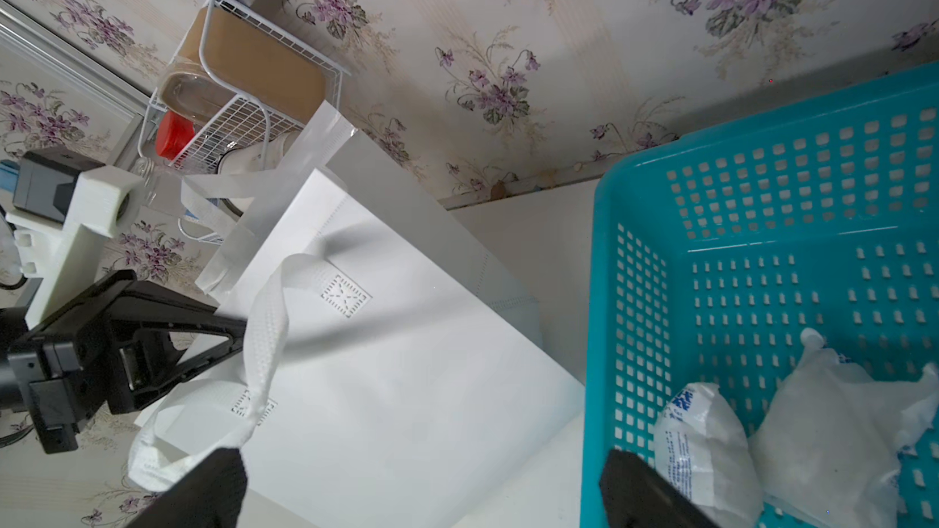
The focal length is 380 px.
From the hand's current position, the turquoise basket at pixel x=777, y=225 is to the right.
The fingertips would come level with the turquoise basket after a forward move of 0.220 meters.
